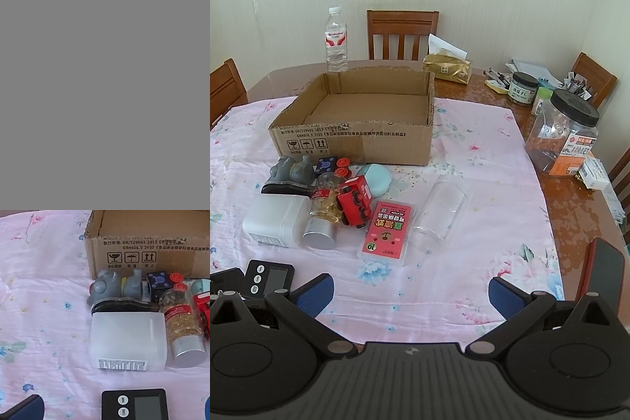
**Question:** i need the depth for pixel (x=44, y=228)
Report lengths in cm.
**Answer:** 49.0 cm

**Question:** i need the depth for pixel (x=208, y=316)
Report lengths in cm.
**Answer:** 26.4 cm

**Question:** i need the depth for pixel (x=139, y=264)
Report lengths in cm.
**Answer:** 34.8 cm

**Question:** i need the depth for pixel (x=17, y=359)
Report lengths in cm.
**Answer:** 29.4 cm

